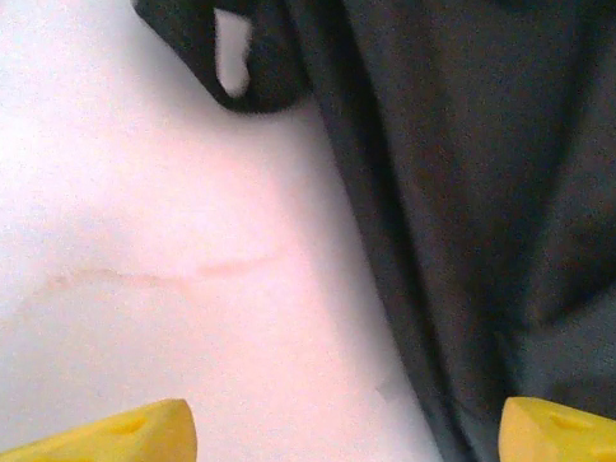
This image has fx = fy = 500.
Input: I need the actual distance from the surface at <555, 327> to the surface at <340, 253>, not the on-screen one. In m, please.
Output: 0.085 metres
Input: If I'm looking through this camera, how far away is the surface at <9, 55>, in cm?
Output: 15.7 centimetres
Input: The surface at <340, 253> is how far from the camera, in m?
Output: 0.200 metres
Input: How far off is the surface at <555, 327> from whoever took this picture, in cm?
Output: 17.6 centimetres
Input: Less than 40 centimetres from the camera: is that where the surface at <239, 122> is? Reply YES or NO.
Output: YES
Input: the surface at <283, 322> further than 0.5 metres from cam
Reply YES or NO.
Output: NO
